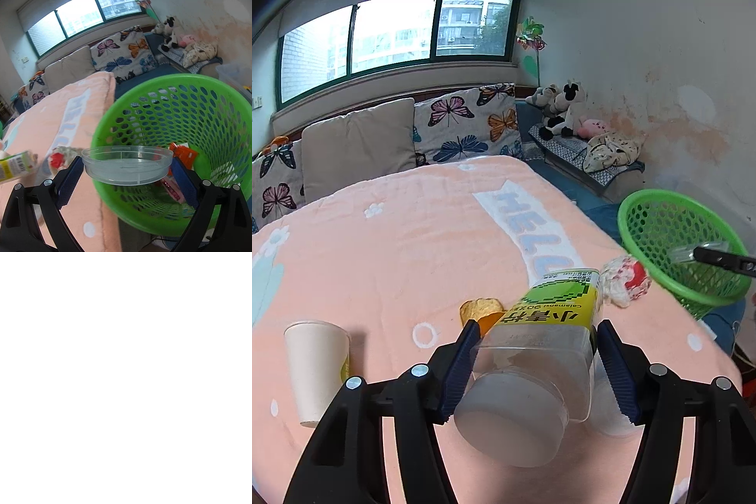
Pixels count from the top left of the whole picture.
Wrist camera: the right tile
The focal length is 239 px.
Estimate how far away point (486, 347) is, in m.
0.095
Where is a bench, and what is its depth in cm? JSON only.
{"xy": [390, 248], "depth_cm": 28.2}
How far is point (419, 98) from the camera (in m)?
0.894
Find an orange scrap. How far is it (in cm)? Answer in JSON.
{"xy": [481, 312], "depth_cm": 20.7}
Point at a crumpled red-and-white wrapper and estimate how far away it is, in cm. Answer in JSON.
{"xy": [623, 279], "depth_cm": 23.8}
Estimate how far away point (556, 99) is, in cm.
111.4
